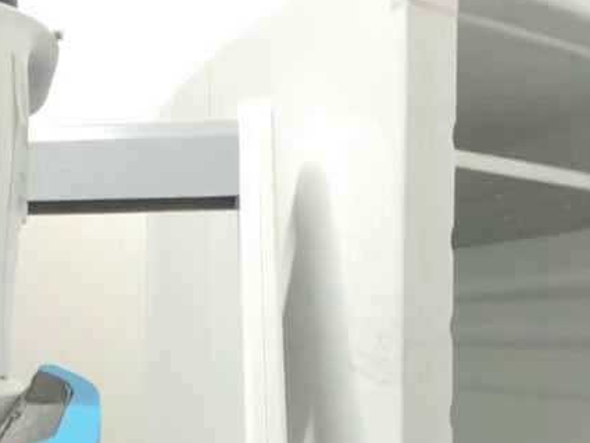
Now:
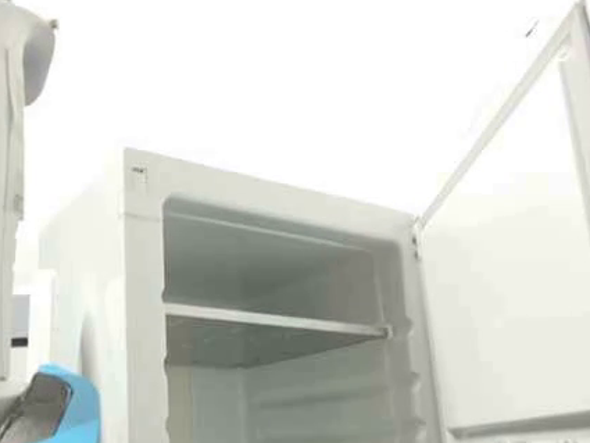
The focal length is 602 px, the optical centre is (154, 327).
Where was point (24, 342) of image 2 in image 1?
[232, 202]
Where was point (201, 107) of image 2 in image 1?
out of view
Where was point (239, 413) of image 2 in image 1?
hidden
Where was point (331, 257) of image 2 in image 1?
out of view
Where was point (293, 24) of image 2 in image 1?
out of view
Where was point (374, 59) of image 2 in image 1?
out of view
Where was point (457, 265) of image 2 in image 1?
out of view
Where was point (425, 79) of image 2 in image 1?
out of view
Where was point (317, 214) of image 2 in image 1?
out of view
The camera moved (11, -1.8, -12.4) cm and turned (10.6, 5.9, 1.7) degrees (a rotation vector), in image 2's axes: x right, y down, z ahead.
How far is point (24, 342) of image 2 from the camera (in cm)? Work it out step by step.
In image 1: (232, 202)
Lens distortion: small
Corrected for the turn = (232, 202) rotated by (-10.6, -5.9, -1.7) degrees = (166, 314)
Parallax in x = 166 - 24 = 142 px
Pixels from centre = 166 - 154 = 12 px
Depth = (focal length * move right - pixels from centre * move ahead) / parallax = (602 * 11 - 12 * (-12.4)) / 142 = (6622 - (-148.8)) / 142 = 6770.8 / 142 = 47.7 cm
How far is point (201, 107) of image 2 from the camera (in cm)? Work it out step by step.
In image 1: out of view, so can't triangulate
Depth: about 97.4 cm
